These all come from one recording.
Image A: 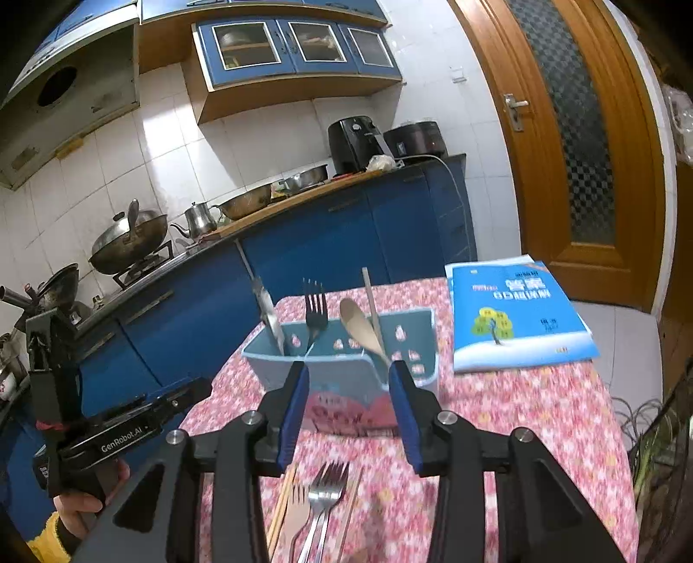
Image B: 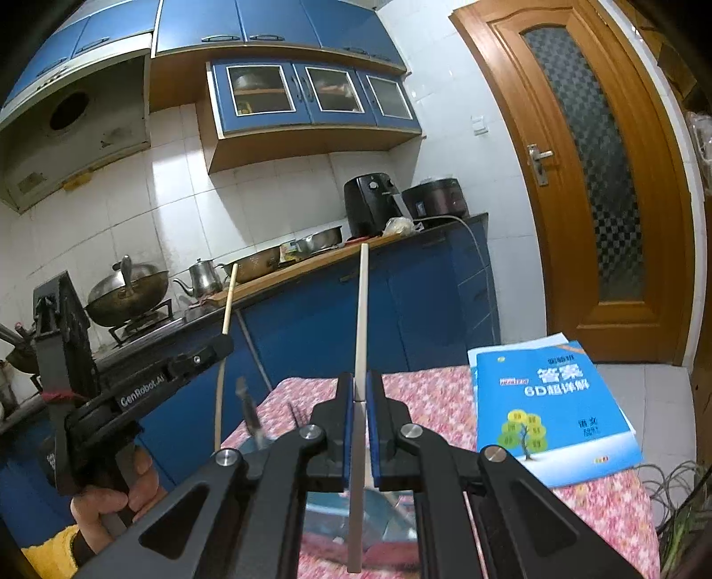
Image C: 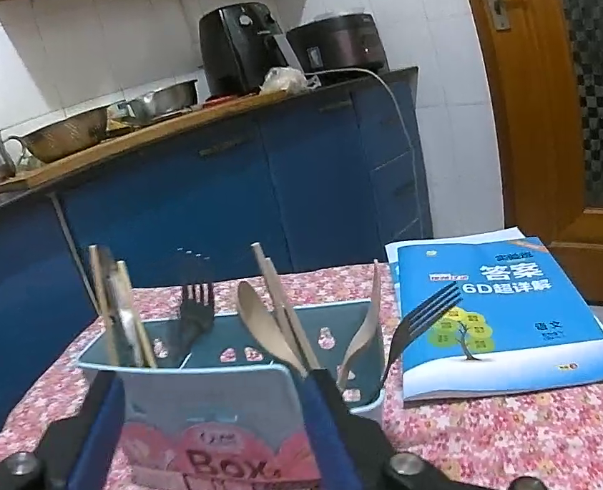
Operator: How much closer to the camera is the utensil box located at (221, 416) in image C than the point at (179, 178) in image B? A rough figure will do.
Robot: 637 mm
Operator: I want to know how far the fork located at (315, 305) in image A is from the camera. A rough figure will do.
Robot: 269 mm
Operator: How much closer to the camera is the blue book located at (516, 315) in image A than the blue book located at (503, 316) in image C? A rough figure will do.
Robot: 60 mm
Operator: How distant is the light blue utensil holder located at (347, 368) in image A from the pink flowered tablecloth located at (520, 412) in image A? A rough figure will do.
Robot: 187 mm
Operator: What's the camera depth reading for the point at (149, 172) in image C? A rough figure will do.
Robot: 742 mm
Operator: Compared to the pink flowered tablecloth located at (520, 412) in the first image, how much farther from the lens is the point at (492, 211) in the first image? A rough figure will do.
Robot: 1048 mm
